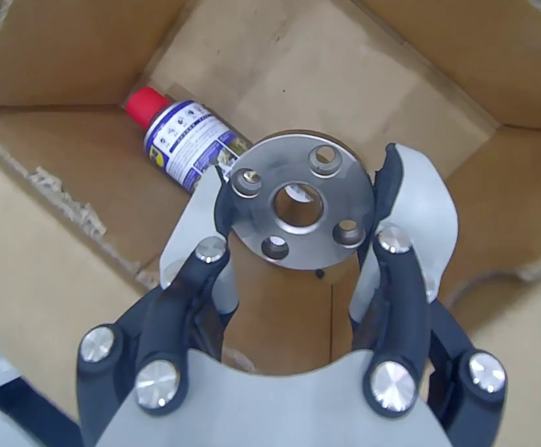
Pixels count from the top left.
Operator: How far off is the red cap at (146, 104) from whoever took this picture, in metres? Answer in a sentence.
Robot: In camera coordinates, the red cap at (146, 104) has a depth of 0.26 meters.
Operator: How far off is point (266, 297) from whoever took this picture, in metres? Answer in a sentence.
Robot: In camera coordinates, point (266, 297) has a depth of 0.25 meters.
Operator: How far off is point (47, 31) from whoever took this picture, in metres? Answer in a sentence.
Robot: In camera coordinates, point (47, 31) has a depth of 0.18 meters.
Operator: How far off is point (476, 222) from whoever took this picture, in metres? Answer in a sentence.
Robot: In camera coordinates, point (476, 222) has a depth of 0.20 meters.
